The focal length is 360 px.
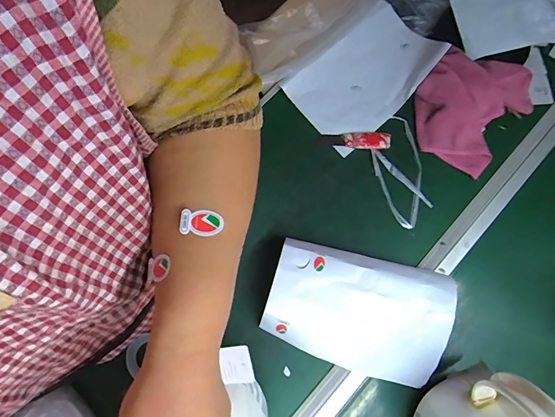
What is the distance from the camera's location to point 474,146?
21.37 inches

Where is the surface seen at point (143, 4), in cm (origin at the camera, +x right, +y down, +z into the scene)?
(-7.2, -11.1, 19.6)

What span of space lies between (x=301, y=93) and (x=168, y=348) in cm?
43.6

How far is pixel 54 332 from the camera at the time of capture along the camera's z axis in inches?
10.60

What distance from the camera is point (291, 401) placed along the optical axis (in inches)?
18.53

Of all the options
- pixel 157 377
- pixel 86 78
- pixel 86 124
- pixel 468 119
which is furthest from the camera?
pixel 468 119

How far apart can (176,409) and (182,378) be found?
1.6 centimetres

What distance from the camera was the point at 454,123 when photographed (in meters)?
0.529

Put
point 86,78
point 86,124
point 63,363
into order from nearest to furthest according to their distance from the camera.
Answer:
point 86,78, point 86,124, point 63,363

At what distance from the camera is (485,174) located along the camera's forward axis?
1.766 feet

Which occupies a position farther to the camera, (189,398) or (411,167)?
(411,167)

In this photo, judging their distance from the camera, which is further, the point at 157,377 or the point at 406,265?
the point at 406,265

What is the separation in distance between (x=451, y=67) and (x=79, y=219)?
0.537m

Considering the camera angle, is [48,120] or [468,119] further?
[468,119]

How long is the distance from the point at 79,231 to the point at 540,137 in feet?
2.125

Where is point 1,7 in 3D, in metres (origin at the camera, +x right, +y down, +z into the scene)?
(-0.109, -0.079, 0.143)

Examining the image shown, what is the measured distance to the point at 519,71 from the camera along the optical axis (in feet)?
1.808

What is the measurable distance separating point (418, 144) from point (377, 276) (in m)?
0.222

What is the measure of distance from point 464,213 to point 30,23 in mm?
538

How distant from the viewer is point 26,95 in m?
0.165

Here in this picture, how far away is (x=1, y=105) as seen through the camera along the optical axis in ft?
0.519

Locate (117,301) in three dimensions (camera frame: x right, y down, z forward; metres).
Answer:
(-0.122, 0.071, 0.277)

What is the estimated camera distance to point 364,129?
0.556 meters
